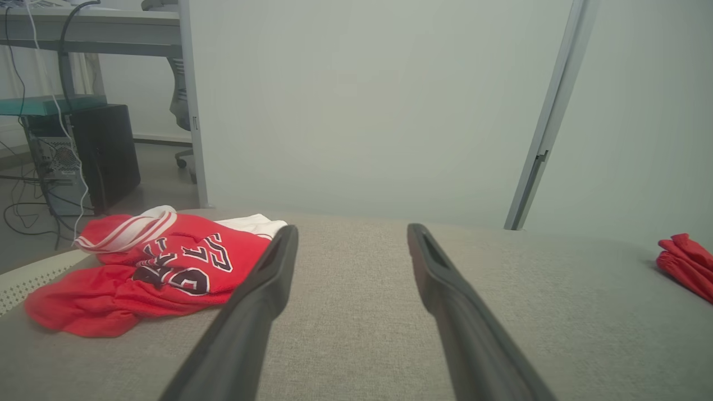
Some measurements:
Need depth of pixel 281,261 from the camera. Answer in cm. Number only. 8.1
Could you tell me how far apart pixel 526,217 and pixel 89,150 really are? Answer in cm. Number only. 177.3
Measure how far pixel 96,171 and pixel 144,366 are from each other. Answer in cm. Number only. 146.3
